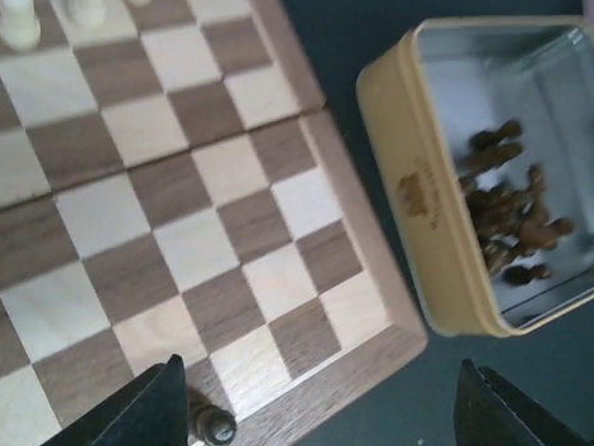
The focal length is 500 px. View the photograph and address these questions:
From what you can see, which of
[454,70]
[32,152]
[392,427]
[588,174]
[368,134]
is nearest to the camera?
[32,152]

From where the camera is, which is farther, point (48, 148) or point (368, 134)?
point (368, 134)

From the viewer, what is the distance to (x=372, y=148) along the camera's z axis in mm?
312

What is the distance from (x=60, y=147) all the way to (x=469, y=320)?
224mm

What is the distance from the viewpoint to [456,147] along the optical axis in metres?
0.341

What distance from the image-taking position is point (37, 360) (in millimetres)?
192

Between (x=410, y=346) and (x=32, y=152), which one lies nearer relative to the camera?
(x=32, y=152)

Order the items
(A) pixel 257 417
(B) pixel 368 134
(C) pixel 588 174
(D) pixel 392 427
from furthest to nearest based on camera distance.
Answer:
(C) pixel 588 174
(B) pixel 368 134
(D) pixel 392 427
(A) pixel 257 417

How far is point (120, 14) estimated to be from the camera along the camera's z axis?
0.758 feet

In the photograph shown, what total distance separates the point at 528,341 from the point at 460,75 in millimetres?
197

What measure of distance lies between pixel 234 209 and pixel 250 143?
1.37 inches

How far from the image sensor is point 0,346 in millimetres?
187

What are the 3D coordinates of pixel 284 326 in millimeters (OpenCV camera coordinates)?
(-6, 49, 238)

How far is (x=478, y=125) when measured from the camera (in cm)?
35.4

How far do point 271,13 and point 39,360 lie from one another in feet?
0.656

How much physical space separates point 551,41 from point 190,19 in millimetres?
279

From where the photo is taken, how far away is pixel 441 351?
0.305m

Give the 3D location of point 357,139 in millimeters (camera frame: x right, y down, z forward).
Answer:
(38, -52, 308)

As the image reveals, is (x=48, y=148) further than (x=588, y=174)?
No

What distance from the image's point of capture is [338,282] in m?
0.254

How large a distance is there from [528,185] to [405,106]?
0.133 m

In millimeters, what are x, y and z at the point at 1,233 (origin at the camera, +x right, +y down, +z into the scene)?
(-113, 4, 194)

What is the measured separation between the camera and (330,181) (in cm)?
26.3
